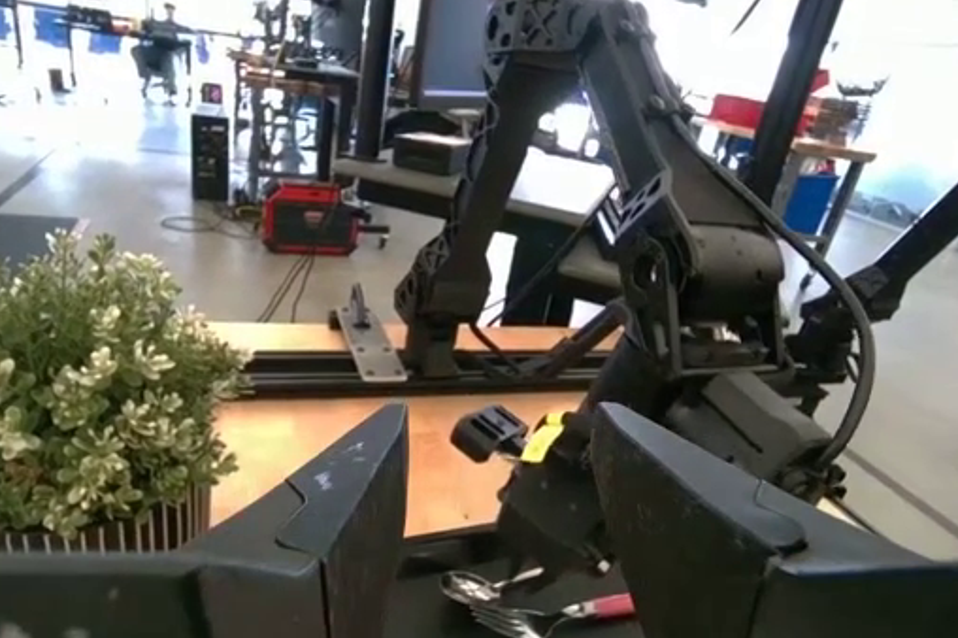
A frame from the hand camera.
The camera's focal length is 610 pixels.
- Should the gripper move right or left so that it ends up closer to the fork at pixel (521, 623)?
- Right.
- Advancing 5 inches: do the gripper fingertips stop short of the spoon at pixel (470, 591)?
- Yes.
